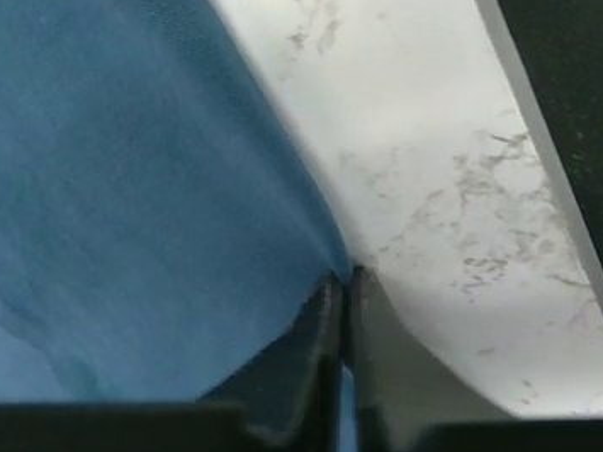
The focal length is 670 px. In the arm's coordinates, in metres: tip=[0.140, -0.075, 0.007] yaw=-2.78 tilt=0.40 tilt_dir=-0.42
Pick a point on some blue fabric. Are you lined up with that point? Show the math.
Blue fabric: pixel (63, 204)
Going straight down, the gripper lands at: (349, 281)
Gap right in the image ≈ -0.069 m
Gap up in the image ≈ 0.012 m
Image right, in the arm's axes = (cos(yaw), sin(yaw)) = (cos(-2.78), sin(-2.78)) = (-0.935, -0.354)
Image up, in the arm's axes = (-sin(yaw), cos(yaw)) = (0.354, -0.935)
Move = gap right × image right + gap up × image up = -0.069 × (-0.935, -0.354) + 0.012 × (0.354, -0.935) = (0.069, 0.013) m
Target = tip + move = (0.140, -0.075) + (0.069, 0.013) = (0.209, -0.062) m
Distance to move = √(0.069² + 0.013²) = 0.070 m
Lined up (within 0.02 m)? 0.070 ≥ 0.02, so no
